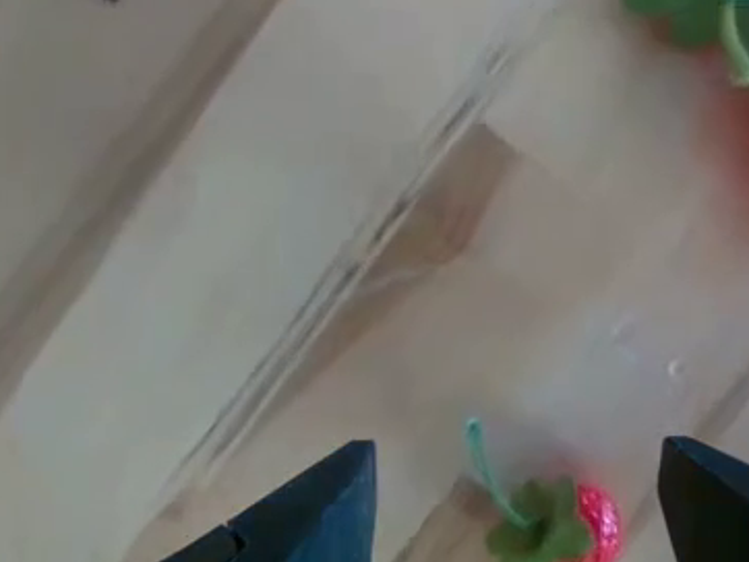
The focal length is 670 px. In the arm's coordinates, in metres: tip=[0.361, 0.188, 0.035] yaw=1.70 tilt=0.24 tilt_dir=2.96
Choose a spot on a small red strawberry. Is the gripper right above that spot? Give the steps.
Small red strawberry: pixel (561, 538)
Where the gripper would land: (501, 408)
Error right in the picture: about 0.011 m
Error up in the picture: about -0.024 m
Picture right, in the arm's axes = (cos(yaw), sin(yaw)) = (cos(1.70), sin(1.70)) = (-0.129, 0.992)
Picture up, in the arm's axes = (-sin(yaw), cos(yaw)) = (-0.992, -0.129)
Move = error right * picture right + error up * picture up = 0.011 * (-0.129, 0.992) + (-0.024) * (-0.992, -0.129) = (0.022, 0.014) m
Target = tip + move = (0.361, 0.188) + (0.022, 0.014) = (0.383, 0.202) m
Length of the move = sqrt(0.022^2 + 0.014^2) = 0.026 m
Lined up (within 0.02 m)? 0.026 >= 0.02, so no
